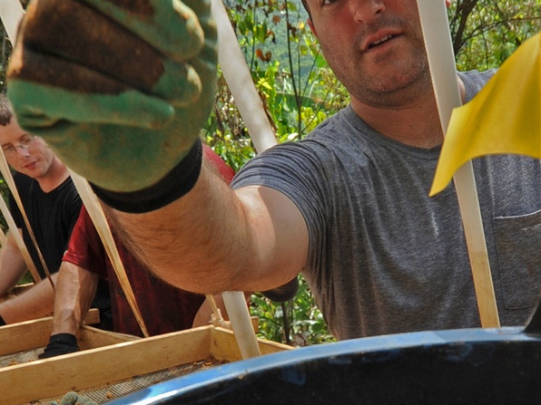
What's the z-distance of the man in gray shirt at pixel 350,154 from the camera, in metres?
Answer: I'd say 1.237 metres.
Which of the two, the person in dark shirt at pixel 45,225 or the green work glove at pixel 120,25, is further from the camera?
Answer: The person in dark shirt is deeper.
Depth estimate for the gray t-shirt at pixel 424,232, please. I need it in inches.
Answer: The camera is 47.1 inches from the gray t-shirt at pixel 424,232.
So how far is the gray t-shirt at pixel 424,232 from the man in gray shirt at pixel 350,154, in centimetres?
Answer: Close to 15.4 centimetres.
